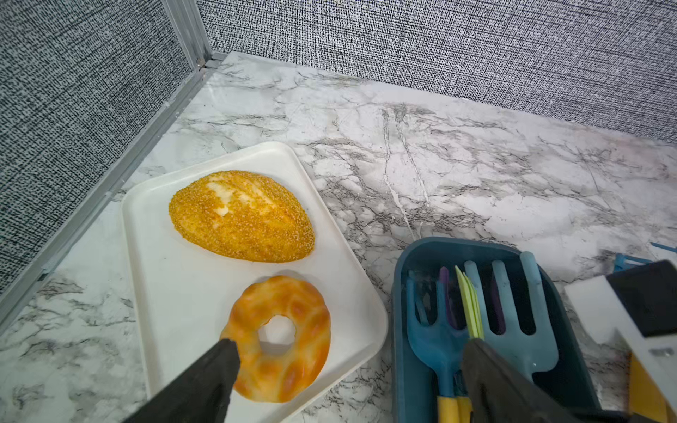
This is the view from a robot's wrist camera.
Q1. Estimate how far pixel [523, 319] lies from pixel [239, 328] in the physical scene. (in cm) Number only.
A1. 27.6

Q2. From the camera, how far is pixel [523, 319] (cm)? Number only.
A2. 23.6

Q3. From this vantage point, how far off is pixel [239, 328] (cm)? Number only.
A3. 22.0

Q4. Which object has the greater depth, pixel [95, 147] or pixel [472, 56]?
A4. pixel [472, 56]

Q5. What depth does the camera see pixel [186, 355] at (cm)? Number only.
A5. 22.7

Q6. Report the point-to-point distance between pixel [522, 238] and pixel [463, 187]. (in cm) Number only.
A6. 10.2

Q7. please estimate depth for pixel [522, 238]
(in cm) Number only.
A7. 33.3

